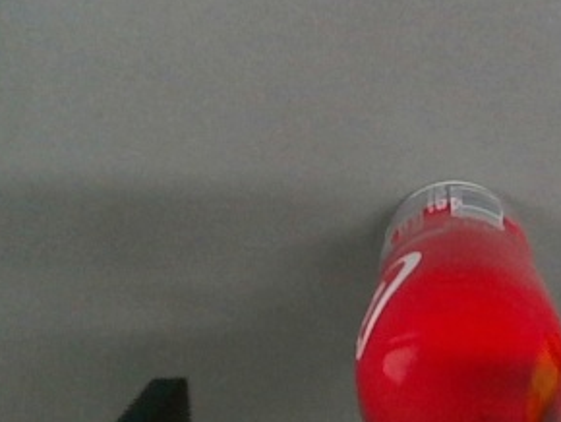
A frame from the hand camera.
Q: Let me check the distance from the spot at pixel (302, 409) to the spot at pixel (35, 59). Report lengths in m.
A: roughly 0.169 metres
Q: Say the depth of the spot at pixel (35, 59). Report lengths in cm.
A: I'd estimate 29.3 centimetres.
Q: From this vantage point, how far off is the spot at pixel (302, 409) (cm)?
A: 30.7 centimetres from the camera.
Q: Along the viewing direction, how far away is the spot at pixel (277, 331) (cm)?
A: Somewhere near 30.2 centimetres.
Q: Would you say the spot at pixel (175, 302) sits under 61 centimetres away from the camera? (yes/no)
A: Yes
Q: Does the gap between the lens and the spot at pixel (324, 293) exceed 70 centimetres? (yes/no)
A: No
